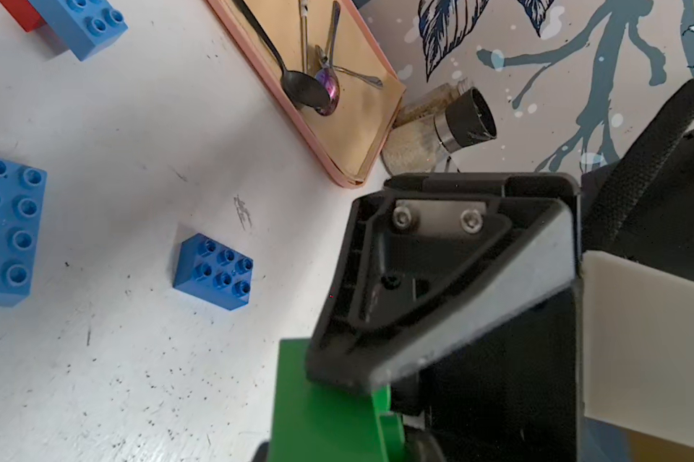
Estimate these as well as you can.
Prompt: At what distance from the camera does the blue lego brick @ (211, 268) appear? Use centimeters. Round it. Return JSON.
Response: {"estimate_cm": 32}

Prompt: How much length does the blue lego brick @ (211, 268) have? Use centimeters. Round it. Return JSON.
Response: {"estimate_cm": 5}

